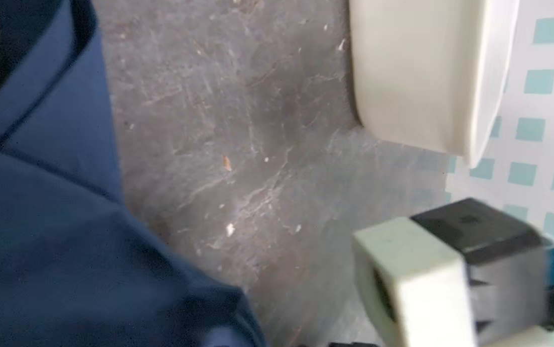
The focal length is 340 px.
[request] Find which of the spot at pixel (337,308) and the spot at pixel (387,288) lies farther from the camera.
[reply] spot at pixel (337,308)
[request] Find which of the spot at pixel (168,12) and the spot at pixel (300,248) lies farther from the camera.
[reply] spot at pixel (300,248)
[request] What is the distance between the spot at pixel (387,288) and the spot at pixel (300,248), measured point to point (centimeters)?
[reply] 9.1
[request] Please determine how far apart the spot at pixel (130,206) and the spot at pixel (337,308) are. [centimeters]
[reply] 18.3
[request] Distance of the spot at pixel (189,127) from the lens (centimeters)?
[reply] 10.8
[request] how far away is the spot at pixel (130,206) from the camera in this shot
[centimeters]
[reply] 9.4
